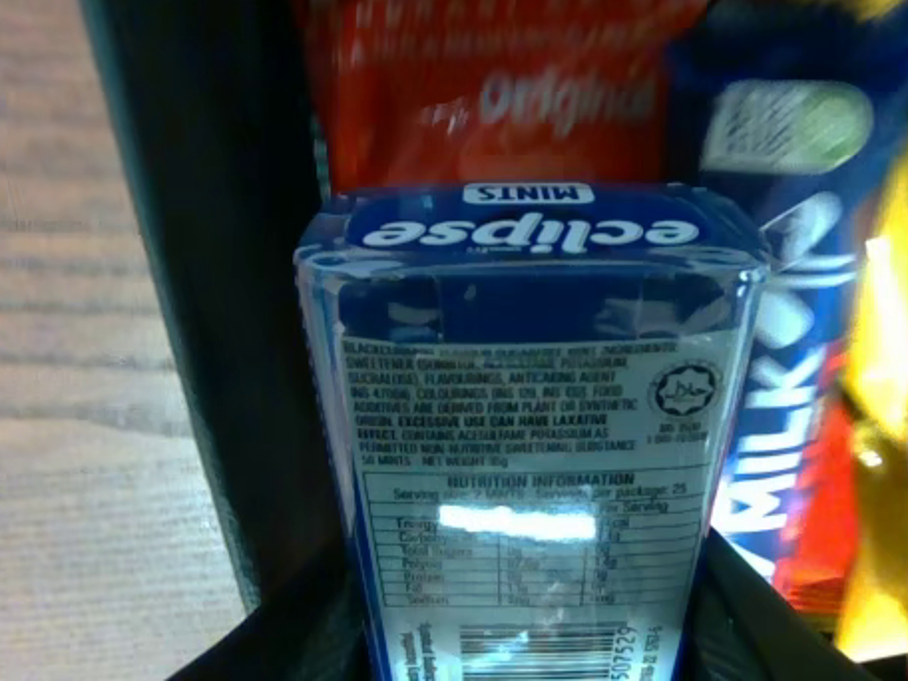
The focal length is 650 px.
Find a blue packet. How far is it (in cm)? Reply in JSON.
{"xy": [530, 309], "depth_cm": 5.9}
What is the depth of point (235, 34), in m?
0.101
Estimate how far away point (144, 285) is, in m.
0.151
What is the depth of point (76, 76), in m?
0.134
